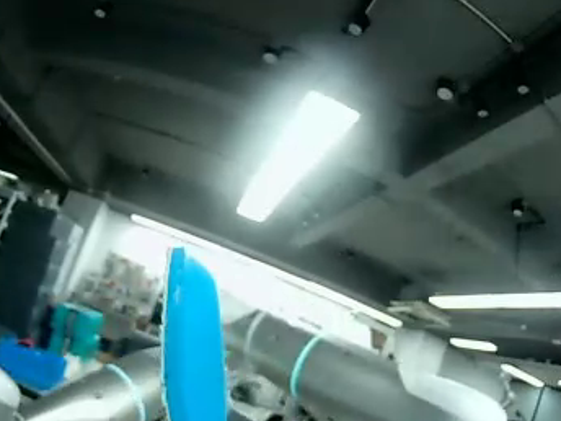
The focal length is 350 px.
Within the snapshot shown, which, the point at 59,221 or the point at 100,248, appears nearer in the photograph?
the point at 59,221

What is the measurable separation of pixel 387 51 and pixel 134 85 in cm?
246.0

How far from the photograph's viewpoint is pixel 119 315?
411.5cm

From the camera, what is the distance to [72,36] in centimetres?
261.3

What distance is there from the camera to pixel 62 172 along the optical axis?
4.339 metres

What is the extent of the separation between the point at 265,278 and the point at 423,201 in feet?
9.314

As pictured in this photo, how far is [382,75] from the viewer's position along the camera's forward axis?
2245mm

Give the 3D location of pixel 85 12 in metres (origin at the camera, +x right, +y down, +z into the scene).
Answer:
(-1.521, -1.876, 2.337)

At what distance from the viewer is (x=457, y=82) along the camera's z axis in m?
1.963

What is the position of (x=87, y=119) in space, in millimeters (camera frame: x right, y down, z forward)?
(-2492, -1358, 4056)

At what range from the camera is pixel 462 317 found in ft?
15.859

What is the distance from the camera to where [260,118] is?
313.5 centimetres

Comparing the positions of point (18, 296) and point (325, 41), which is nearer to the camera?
point (18, 296)

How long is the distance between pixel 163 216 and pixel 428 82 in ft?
13.356

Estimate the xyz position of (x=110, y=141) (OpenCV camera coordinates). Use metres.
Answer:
(-2.306, -1.073, 4.385)

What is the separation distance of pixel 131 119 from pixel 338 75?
8.412ft

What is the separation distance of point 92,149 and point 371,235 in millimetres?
4088

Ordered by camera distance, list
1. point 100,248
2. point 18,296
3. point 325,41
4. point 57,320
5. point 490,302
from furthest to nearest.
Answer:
point 100,248 > point 490,302 > point 325,41 > point 57,320 > point 18,296

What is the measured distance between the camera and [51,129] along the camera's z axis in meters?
3.473

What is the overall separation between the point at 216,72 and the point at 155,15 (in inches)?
28.49

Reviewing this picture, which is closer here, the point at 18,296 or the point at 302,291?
the point at 18,296

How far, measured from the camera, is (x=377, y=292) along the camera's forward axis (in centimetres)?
533.6

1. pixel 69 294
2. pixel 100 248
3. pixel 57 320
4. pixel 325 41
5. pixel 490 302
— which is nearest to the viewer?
pixel 57 320
